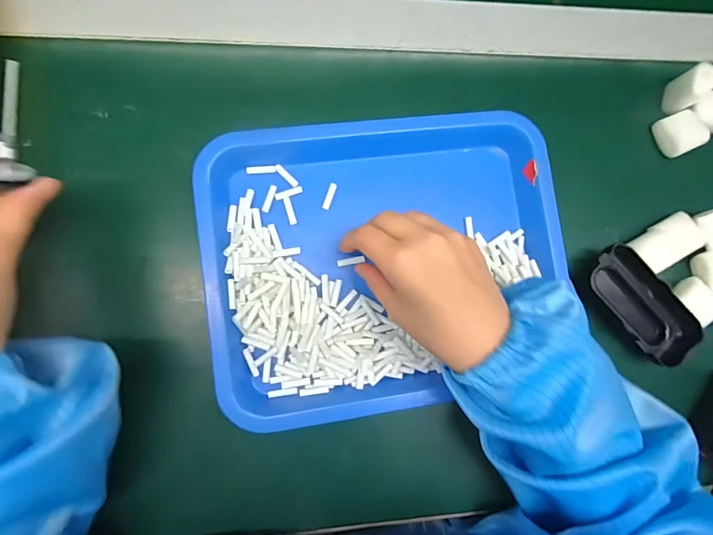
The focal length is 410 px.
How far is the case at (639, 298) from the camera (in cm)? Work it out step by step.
Endpoints: (599, 255), (687, 354)
Physical span: about 11.6 cm
Span in the image = sqrt((687 - 599)^2 + (354 - 255)^2) = 132 px
Depth = focal length * physical span / span in the image = 410 * 11.6 / 132 = 36.0 cm
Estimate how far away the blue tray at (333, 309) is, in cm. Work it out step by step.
Endpoints: (201, 271), (568, 271)
Physical span: about 29.5 cm
Span in the image = 568 - 201 = 367 px
Depth = focal length * physical span / span in the image = 410 * 29.5 / 367 = 33.0 cm
